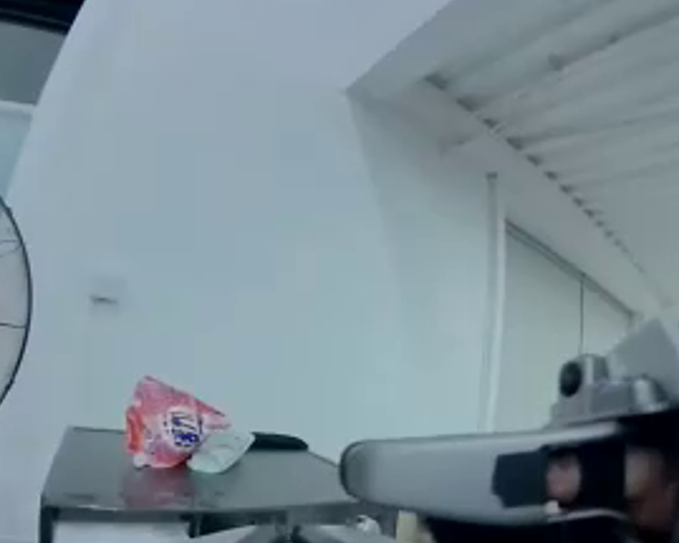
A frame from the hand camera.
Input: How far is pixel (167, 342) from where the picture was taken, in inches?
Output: 45.4 in
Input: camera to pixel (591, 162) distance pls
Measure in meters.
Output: 2.413 m
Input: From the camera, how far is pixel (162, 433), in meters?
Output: 0.598 m
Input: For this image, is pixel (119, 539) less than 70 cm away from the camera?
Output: yes
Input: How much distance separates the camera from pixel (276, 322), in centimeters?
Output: 139.6 cm
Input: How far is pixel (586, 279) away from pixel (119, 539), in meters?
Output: 4.151 m
